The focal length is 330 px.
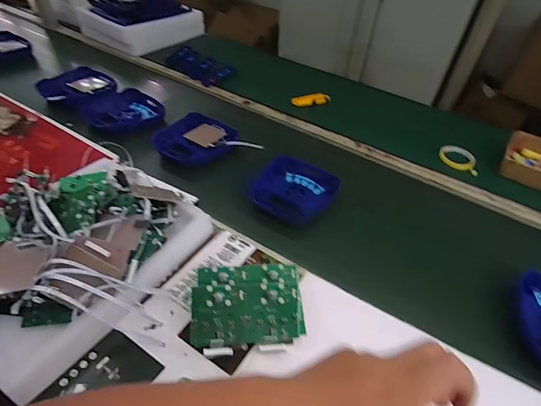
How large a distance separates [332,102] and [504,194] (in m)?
0.52

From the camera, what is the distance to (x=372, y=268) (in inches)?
32.16

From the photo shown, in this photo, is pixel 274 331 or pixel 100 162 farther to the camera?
pixel 100 162

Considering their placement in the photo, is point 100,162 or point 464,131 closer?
point 100,162

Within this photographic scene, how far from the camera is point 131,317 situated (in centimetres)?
49.8

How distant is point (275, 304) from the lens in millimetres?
475

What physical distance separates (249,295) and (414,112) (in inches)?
25.96

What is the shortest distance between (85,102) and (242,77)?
457mm

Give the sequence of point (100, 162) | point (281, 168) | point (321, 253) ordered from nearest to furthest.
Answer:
point (100, 162), point (281, 168), point (321, 253)

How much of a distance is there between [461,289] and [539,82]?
5.868ft

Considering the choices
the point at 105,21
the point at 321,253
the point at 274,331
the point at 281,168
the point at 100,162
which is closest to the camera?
the point at 274,331

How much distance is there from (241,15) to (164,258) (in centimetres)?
231.3

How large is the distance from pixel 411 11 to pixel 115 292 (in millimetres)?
1917

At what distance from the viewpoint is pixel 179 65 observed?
3.658 feet

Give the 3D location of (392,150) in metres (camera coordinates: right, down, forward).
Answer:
(0.324, -0.137, 0.865)

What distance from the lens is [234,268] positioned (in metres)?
0.50

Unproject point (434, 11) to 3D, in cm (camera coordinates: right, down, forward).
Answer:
(84.3, -97.9, 167.1)

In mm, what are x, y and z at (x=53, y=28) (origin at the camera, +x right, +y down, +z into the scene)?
(-801, -645, 1271)

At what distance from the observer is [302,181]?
76.1 centimetres

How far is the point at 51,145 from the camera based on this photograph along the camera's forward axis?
0.78 meters

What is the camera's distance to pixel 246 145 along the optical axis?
791 mm

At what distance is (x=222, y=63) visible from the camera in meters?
1.12

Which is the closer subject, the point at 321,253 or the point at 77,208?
the point at 77,208
